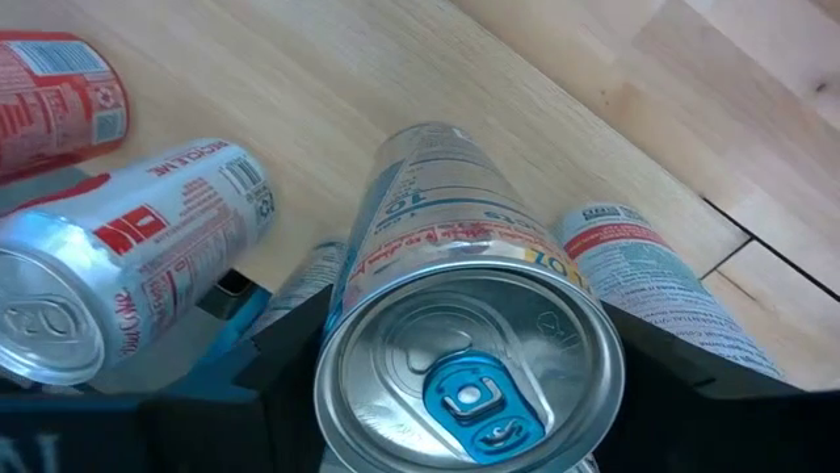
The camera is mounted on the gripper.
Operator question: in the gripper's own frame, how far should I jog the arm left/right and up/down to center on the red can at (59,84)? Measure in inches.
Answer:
To center the red can at (59,84) on the tool axis, the gripper moves 6.7 inches left and 2.1 inches up.
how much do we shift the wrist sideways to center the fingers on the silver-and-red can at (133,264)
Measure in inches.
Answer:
4.2 inches left to line up with the silver-and-red can at (133,264).
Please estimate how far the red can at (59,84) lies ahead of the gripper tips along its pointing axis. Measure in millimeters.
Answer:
Looks like 106 millimeters.
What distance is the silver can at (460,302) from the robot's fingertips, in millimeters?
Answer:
Around 40 millimeters, I'd say.
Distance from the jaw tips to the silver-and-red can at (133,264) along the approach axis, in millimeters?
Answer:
Approximately 35 millimeters.
